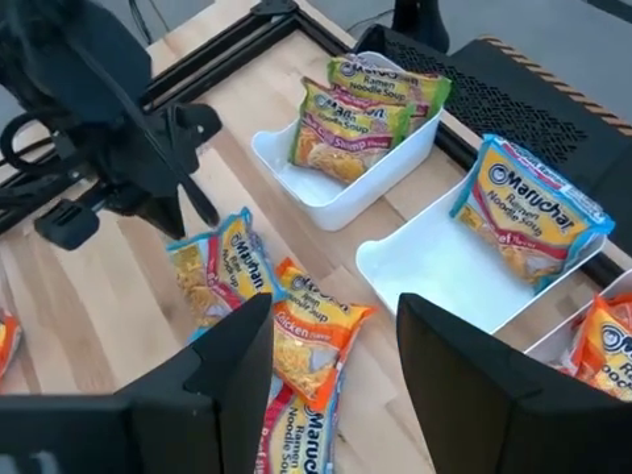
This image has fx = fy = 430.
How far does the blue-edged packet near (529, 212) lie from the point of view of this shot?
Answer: Roughly 404 mm.
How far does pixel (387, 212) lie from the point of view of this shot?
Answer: Roughly 526 mm.
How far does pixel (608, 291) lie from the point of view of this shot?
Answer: Roughly 381 mm.
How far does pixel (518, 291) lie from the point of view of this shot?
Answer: Roughly 450 mm.
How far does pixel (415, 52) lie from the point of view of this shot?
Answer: Roughly 981 mm.
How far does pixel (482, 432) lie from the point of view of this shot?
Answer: Roughly 69 mm.
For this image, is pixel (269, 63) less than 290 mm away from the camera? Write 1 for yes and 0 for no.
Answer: 0
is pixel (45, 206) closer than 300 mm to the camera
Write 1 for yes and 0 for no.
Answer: 0
